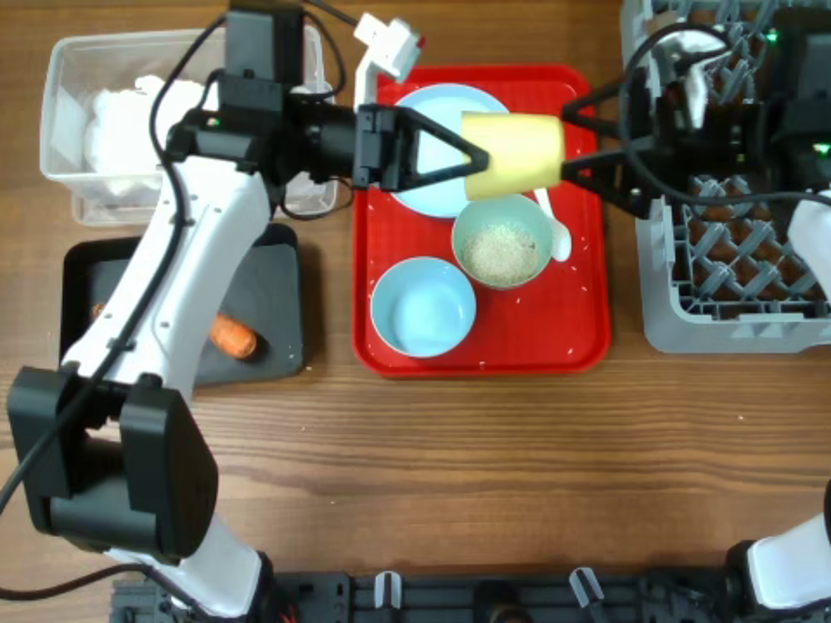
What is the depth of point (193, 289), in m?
0.481
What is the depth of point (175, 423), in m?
0.430
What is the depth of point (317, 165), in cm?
63.2
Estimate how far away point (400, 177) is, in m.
0.628
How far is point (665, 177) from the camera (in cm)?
60.2
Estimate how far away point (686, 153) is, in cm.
60.9
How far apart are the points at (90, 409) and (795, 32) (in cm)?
54.7
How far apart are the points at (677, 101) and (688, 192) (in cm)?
8.3
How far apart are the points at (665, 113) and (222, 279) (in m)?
0.362
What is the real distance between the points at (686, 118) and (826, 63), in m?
0.104
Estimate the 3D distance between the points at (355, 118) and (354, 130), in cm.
0.9
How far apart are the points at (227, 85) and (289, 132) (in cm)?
6.3
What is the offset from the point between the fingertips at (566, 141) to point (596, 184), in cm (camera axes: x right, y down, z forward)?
1.9, 4.3, -3.8
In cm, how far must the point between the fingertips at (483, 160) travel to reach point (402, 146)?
6.7
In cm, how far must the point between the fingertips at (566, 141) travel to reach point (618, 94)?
6.9
